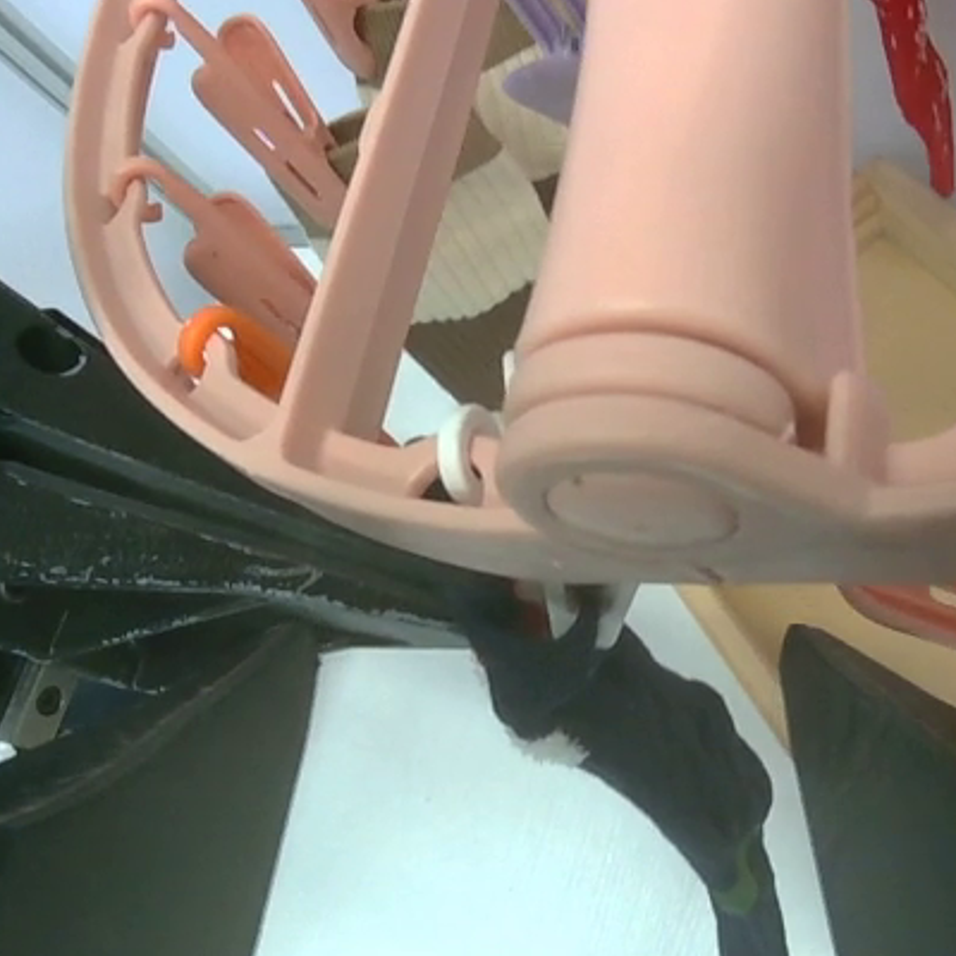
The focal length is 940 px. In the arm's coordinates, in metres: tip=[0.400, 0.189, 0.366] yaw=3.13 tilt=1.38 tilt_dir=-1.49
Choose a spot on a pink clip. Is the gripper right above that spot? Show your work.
Pink clip: at (338, 15)
Going straight down, the gripper lands at: (570, 670)
Gap right in the image: about -0.055 m
Gap up in the image: about 0.183 m
Image right, in the arm's axes = (cos(yaw), sin(yaw)) = (cos(3.13), sin(3.13)) = (-1.000, 0.012)
Image up, in the arm's axes = (-sin(yaw), cos(yaw)) = (-0.012, -1.000)
Move = gap right * image right + gap up * image up = -0.055 * (-1.000, 0.012) + 0.183 * (-0.012, -1.000) = (0.053, -0.184) m
New position = tip + move = (0.400, 0.189) + (0.053, -0.184) = (0.453, 0.005) m
Distance to move = sqrt(0.053^2 + (-0.184)^2) = 0.191 m
Lined up (within 0.02 m)? 0.191 >= 0.02, so no
